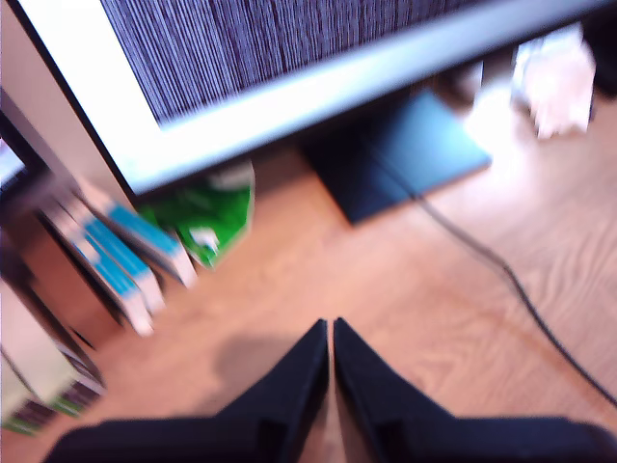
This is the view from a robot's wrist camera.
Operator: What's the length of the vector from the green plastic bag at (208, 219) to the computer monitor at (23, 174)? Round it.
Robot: 0.17 m
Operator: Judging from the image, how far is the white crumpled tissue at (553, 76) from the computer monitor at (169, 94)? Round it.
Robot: 0.44 m
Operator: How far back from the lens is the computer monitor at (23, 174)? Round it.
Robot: 0.35 m
